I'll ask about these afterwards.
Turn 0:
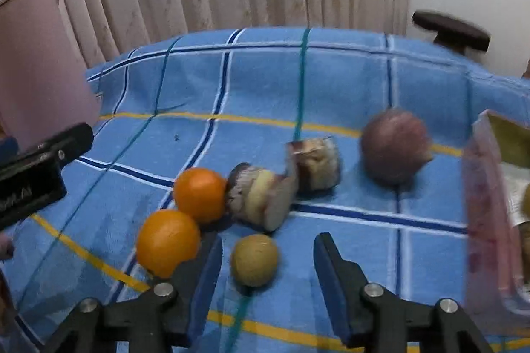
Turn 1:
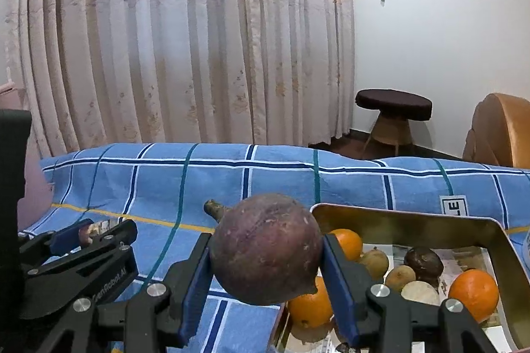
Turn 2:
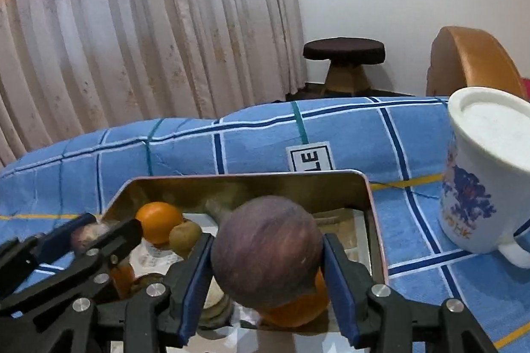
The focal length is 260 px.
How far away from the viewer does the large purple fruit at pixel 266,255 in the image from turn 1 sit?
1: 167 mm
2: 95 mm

2: 95 mm

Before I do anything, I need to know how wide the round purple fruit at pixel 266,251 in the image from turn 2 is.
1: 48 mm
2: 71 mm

1: 48 mm

